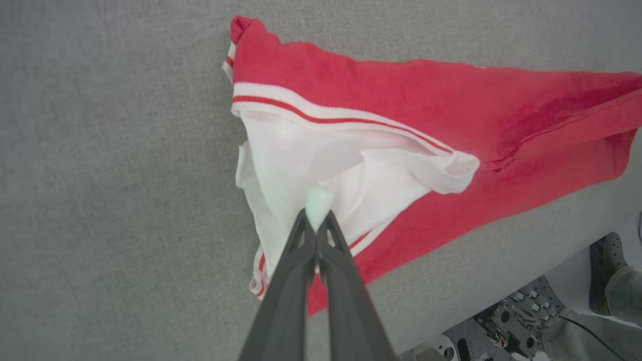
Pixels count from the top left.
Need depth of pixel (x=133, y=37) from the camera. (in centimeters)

16.0 cm.

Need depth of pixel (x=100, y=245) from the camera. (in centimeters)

14.9 cm.

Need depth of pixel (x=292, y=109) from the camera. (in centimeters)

15.4 cm.

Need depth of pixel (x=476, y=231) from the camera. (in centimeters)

23.1 cm.

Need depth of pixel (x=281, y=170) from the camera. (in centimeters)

14.7 cm.

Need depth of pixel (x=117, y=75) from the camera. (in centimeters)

15.6 cm.

